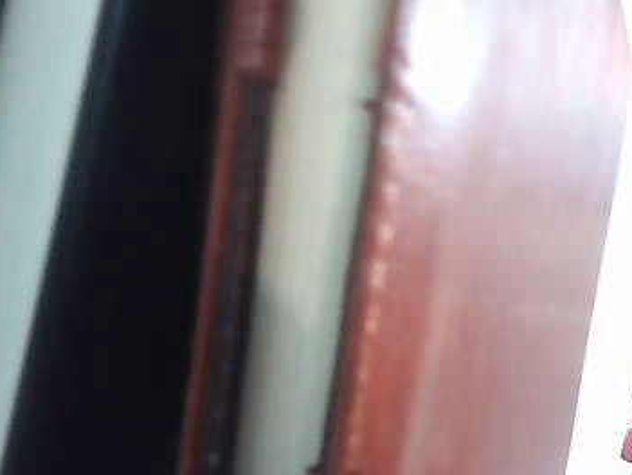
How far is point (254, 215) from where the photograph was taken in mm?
74

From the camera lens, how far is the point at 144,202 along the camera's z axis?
0.092 meters

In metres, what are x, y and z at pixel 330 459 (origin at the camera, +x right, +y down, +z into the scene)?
(0.001, 0.020, 0.074)

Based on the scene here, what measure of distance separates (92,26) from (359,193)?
3.6cm

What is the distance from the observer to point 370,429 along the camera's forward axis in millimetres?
80

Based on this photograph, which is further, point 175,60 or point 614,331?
point 614,331

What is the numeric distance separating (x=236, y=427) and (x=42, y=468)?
28mm

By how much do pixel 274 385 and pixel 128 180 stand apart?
1.23 inches

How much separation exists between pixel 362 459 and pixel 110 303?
33 mm

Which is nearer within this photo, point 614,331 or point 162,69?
point 162,69

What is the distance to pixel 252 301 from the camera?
7.4 cm

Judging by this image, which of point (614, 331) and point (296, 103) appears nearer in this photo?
point (296, 103)

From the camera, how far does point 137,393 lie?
93 millimetres

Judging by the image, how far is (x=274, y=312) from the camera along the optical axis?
0.073 m

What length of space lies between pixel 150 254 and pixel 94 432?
20 mm

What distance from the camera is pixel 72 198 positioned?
8.9 centimetres

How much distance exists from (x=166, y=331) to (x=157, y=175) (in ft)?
0.057

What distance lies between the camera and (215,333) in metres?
0.076

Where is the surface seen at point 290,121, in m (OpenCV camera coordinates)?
(-0.002, -0.010, 0.073)

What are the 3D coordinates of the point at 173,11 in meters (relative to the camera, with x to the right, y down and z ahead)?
(-0.016, -0.025, 0.091)

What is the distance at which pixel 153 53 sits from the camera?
9.1 cm
